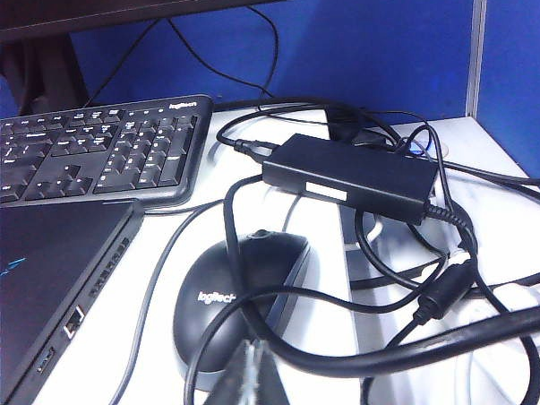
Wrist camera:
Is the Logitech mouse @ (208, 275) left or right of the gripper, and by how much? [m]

Left: 0.037 m

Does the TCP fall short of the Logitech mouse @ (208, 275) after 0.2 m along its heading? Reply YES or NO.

NO

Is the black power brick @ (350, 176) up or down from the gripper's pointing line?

Down

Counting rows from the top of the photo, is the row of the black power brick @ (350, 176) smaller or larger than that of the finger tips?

Smaller

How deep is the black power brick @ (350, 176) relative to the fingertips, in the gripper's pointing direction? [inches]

8.2 in

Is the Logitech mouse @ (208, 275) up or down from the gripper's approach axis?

Down

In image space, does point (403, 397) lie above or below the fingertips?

Below

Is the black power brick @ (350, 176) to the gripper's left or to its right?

Right

